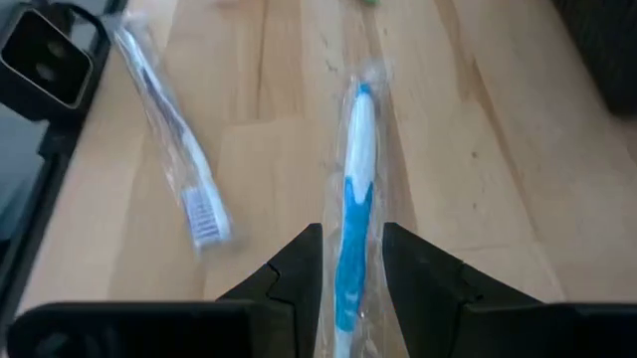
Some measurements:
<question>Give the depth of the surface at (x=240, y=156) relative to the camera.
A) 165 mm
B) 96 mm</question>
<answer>A)</answer>
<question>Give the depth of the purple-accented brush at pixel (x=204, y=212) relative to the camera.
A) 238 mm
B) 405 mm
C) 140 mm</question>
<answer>C)</answer>
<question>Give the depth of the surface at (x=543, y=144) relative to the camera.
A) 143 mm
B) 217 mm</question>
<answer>A)</answer>
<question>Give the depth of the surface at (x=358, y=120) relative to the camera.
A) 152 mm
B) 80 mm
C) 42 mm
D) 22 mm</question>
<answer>A)</answer>
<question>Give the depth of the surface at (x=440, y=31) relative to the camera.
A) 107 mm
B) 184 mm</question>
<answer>B)</answer>
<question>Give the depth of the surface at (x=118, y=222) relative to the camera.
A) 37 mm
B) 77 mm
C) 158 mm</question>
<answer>C)</answer>
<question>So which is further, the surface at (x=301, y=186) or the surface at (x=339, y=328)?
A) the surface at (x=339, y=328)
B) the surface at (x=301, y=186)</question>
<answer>B)</answer>
